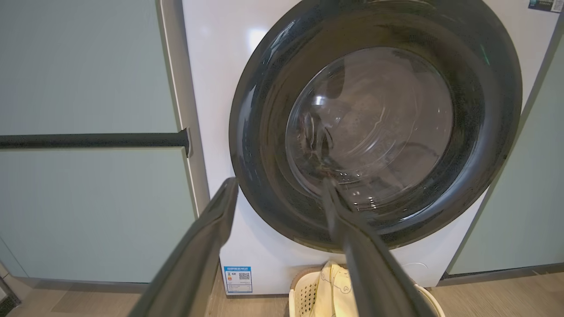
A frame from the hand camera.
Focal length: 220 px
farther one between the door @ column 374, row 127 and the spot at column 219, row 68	door @ column 374, row 127
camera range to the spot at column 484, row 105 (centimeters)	33.8
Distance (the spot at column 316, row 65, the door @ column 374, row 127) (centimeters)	16.6
